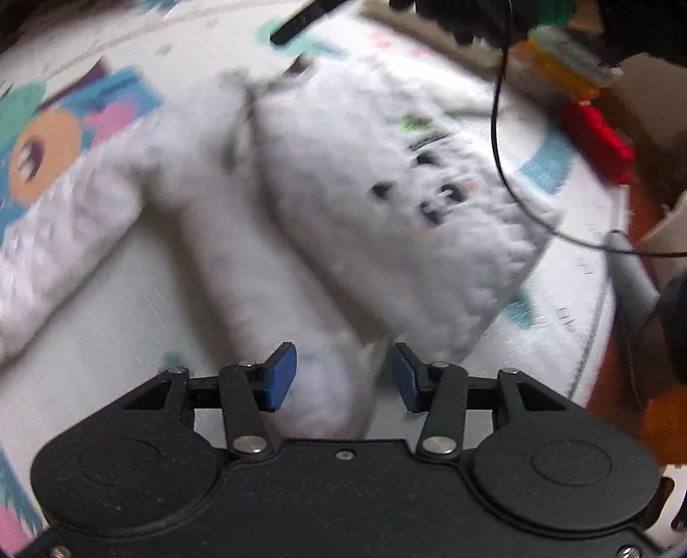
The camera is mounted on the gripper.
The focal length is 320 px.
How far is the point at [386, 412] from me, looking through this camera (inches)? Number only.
7.6

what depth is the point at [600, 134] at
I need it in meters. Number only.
0.437

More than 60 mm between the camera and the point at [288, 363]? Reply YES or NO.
YES.

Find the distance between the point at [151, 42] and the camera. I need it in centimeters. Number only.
32.1

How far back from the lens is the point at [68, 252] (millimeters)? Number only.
180

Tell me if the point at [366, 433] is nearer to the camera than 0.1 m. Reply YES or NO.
NO.

